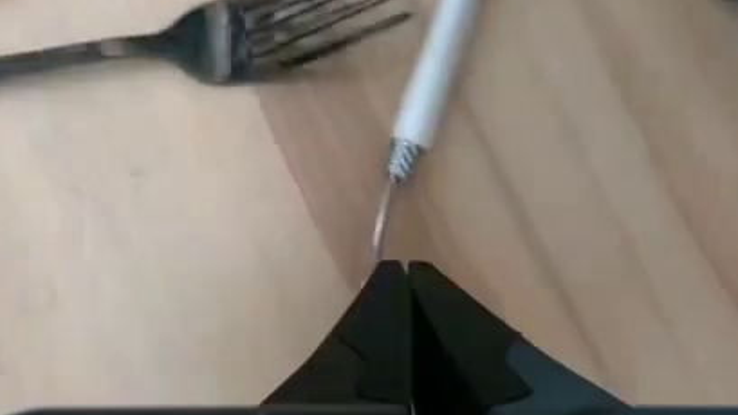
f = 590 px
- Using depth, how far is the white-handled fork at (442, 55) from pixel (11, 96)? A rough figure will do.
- around 12 cm
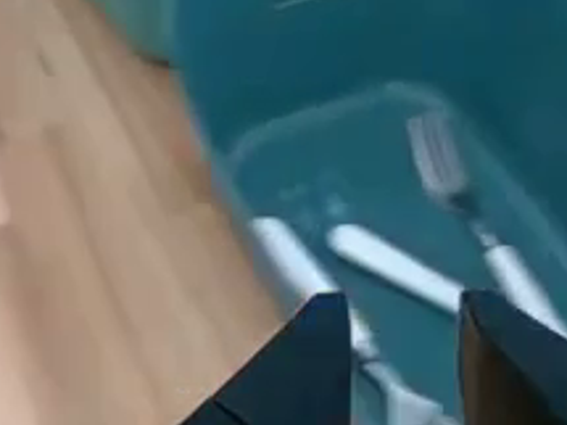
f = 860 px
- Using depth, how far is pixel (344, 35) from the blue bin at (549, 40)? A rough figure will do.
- around 11 cm
